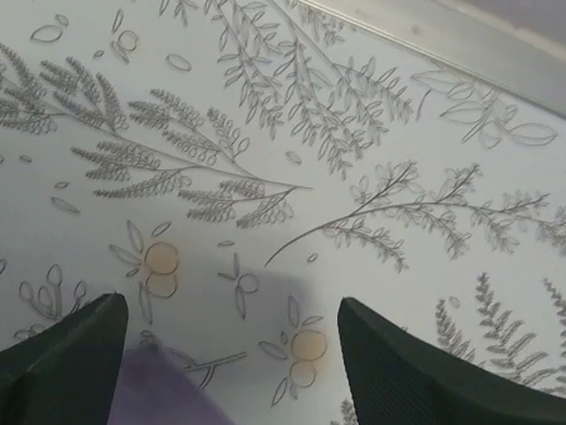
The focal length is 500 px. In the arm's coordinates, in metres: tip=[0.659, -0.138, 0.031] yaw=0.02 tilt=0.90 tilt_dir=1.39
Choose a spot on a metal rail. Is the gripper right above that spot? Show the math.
Metal rail: pixel (445, 22)
Where the gripper would land: (219, 303)
Error right in the picture ≈ 0.080 m
Error up in the picture ≈ 0.097 m
Picture right, in the arm's axes = (cos(yaw), sin(yaw)) = (cos(0.02), sin(0.02)) = (1.000, 0.020)
Picture up, in the arm's axes = (-sin(yaw), cos(yaw)) = (-0.020, 1.000)
Move = error right × picture right + error up × picture up = 0.080 × (1.000, 0.020) + 0.097 × (-0.020, 1.000) = (0.078, 0.099) m
New position = tip + move = (0.659, -0.138) + (0.078, 0.099) = (0.737, -0.039) m
Length of the move = √(0.078² + 0.099²) = 0.126 m
Lined up (within 0.02 m)? 0.126 ≥ 0.02, so no
